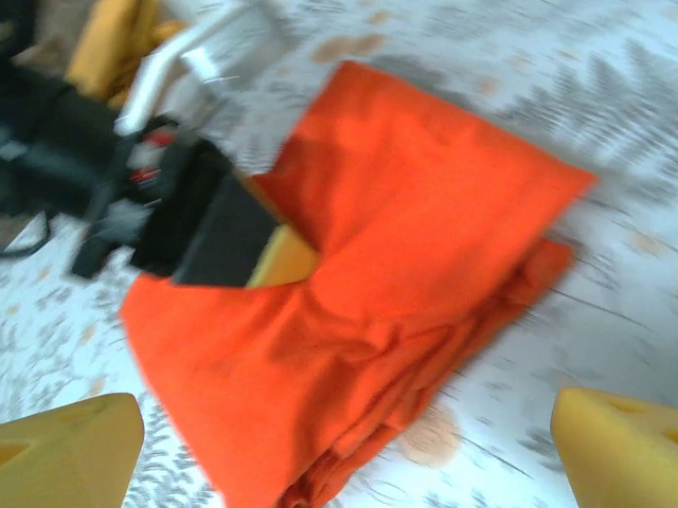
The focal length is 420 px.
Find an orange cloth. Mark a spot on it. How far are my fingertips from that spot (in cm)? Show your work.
Where the fingertips would meet: pixel (347, 411), depth ≈ 9.3 cm
Orange cloth: pixel (425, 205), depth ≈ 20.3 cm
Ahead = object depth - fingertip depth = 20.3 - 9.3 = 11.0 cm
Right of the fingertips ≈ 4.0 cm
Down from the fingertips ≈ -5.9 cm
Total distance = √(ahead² + right² + down²) = √(11.0² + 4.0² + (-5.9)²) = 13.1 cm
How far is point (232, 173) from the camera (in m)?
0.179
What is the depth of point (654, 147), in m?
0.210
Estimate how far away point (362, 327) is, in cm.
20.0
